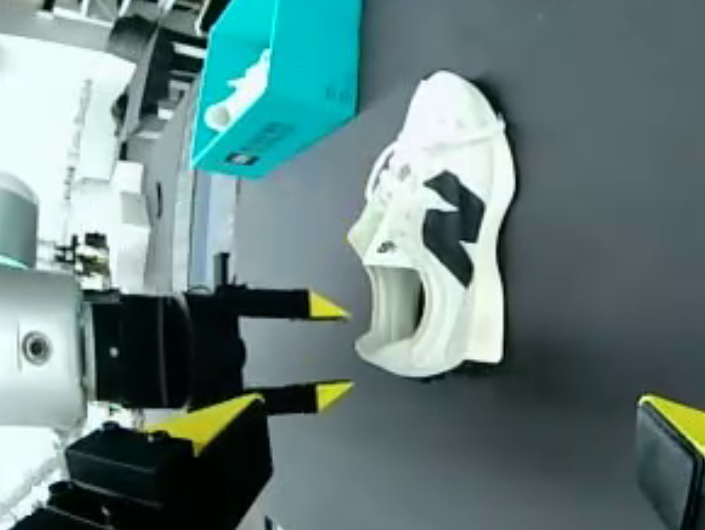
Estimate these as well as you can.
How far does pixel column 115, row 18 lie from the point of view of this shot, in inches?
about 168.4 in

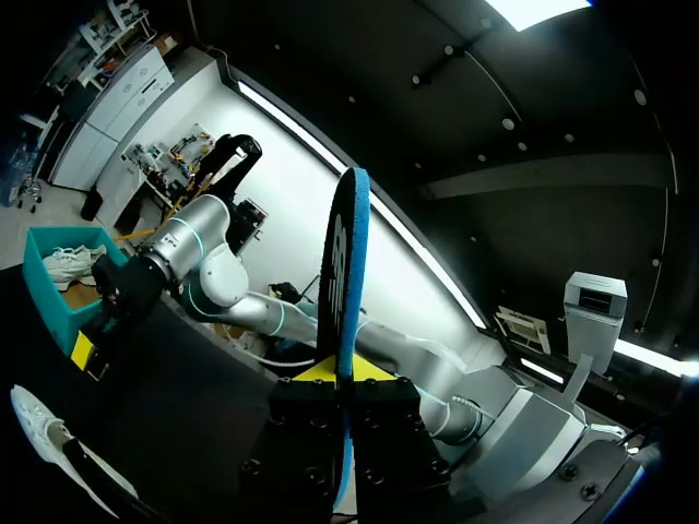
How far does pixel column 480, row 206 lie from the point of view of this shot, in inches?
about 104.6 in

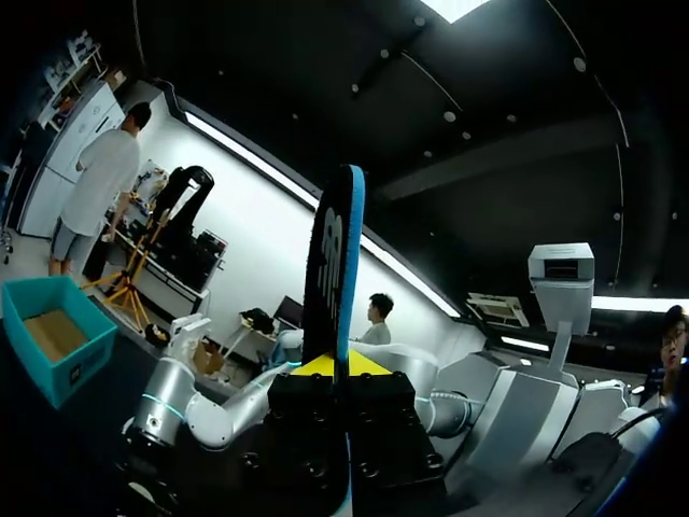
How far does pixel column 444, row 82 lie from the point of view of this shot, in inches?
about 53.9 in

